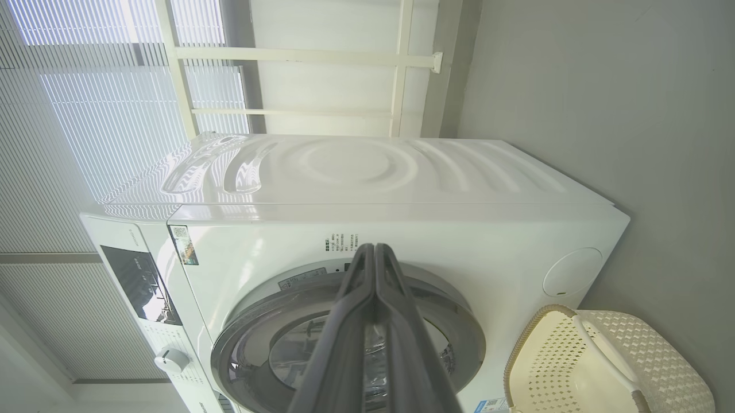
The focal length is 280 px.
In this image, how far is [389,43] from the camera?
45.18 inches

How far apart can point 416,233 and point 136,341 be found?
237.4 centimetres

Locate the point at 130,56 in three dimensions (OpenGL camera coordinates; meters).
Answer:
(-0.966, 0.715, -1.122)

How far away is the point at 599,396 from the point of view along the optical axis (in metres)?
0.510

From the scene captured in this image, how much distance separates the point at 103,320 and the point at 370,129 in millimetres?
2116

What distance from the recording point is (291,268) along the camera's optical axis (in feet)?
1.361

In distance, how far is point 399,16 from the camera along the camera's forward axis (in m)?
1.097

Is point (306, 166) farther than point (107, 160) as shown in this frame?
No

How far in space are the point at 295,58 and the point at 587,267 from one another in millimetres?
1143

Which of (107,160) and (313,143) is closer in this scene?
(313,143)

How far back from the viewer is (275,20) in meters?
1.082

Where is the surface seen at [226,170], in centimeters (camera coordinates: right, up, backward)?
(-24.9, 10.6, -50.7)

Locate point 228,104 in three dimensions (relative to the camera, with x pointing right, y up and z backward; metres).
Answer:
(-0.603, 0.555, -1.238)

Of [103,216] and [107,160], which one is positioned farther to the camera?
[107,160]

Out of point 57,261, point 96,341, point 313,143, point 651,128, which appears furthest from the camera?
point 96,341

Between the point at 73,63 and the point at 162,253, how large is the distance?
4.575 ft

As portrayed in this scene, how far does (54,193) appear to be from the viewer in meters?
1.370

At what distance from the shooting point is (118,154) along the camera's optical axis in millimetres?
1320

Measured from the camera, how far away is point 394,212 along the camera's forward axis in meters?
0.407

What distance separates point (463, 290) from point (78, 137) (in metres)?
1.774

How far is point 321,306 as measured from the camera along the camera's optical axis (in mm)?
398

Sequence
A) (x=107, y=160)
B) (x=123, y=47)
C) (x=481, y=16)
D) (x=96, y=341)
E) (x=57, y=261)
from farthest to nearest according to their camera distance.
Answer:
1. (x=96, y=341)
2. (x=57, y=261)
3. (x=107, y=160)
4. (x=123, y=47)
5. (x=481, y=16)

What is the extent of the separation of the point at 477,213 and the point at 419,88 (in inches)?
39.94
